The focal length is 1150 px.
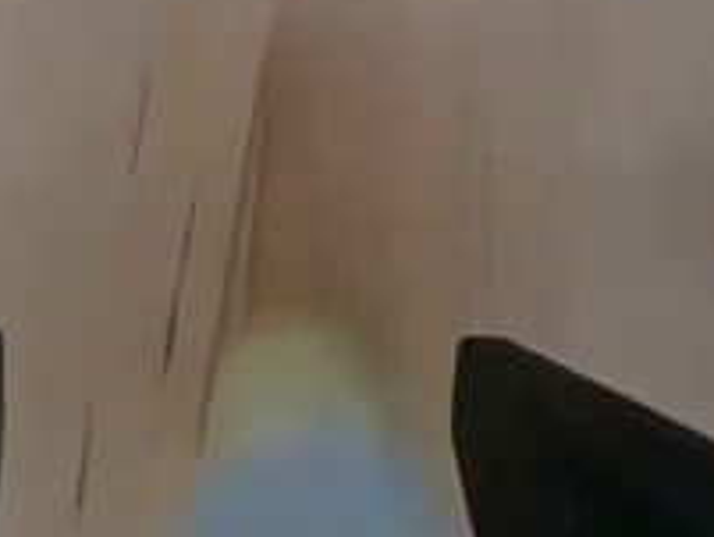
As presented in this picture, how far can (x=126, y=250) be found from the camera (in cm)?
15.9

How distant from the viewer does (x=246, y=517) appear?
0.105 metres

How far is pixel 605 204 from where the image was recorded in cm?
16.8

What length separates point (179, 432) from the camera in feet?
0.534

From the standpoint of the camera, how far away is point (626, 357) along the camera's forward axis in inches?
6.74

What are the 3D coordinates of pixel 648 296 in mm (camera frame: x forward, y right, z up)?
(171, 39, -4)

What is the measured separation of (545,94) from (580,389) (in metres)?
0.077

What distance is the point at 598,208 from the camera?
0.168m

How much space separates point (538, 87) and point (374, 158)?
25 millimetres

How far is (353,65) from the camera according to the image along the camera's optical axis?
161 millimetres

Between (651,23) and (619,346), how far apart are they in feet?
0.148

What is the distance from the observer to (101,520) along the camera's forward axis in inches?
6.40

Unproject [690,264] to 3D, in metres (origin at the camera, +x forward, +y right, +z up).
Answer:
(0.171, 0.045, 0.001)

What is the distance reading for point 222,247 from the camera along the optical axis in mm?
161

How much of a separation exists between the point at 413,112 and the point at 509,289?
28 mm

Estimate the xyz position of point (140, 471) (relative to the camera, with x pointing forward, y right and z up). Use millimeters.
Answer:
(163, -31, -29)

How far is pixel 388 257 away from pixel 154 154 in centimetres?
3.6

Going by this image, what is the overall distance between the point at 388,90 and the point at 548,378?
7.2cm
